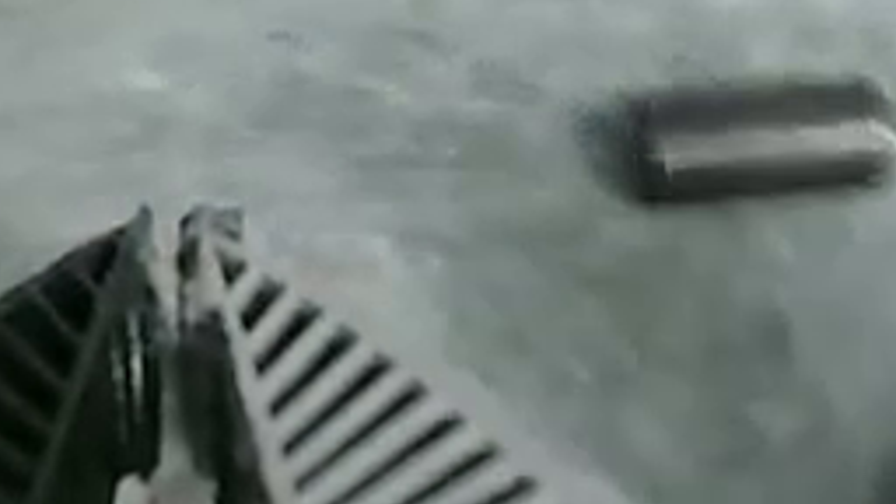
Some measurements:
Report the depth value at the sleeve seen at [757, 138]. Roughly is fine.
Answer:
It's about 22cm away.
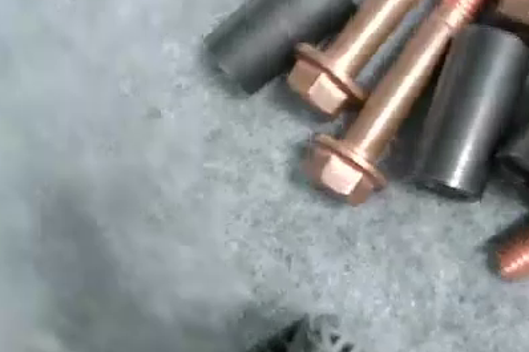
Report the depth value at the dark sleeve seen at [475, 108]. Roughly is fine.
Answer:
It's about 12cm away.
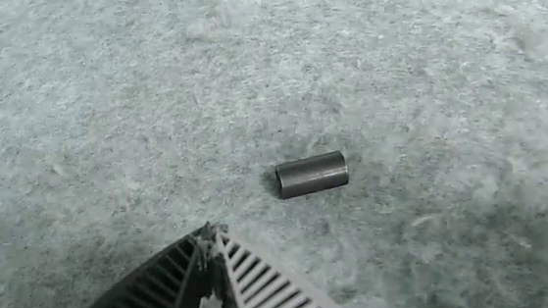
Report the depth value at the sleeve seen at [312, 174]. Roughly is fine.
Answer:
It's about 22cm away.
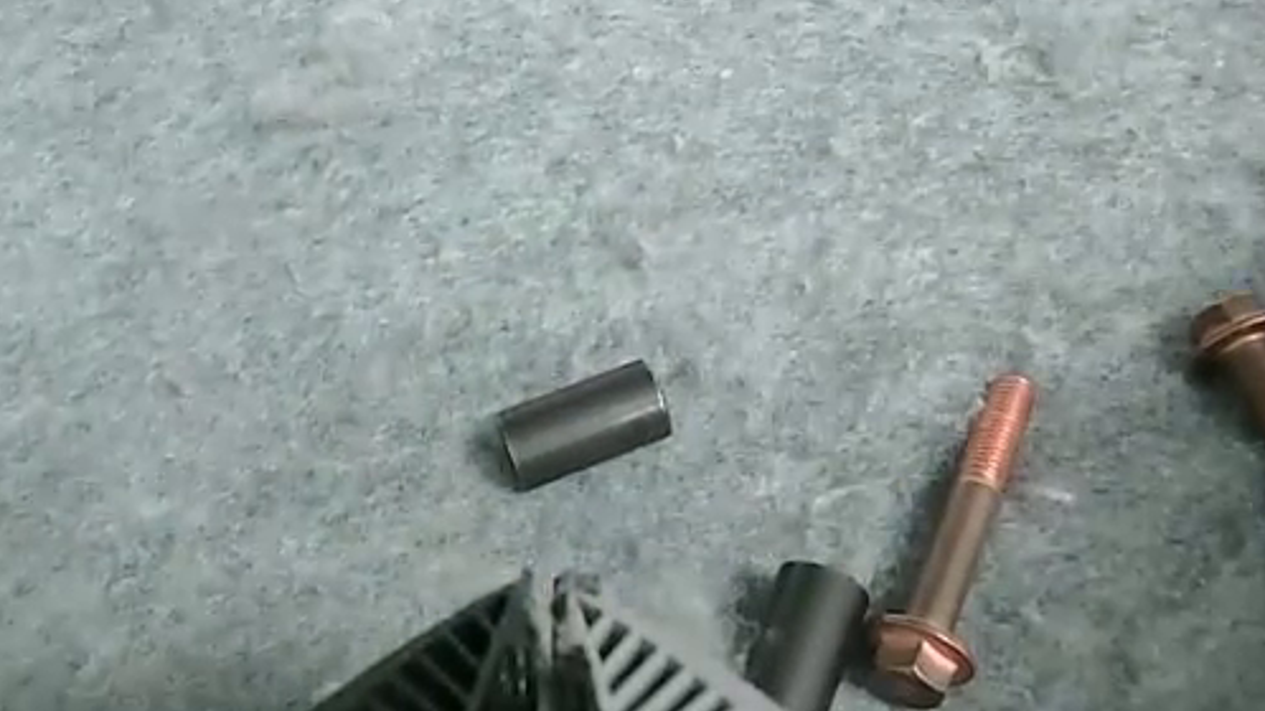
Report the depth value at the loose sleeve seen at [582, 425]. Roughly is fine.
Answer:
It's about 23cm away.
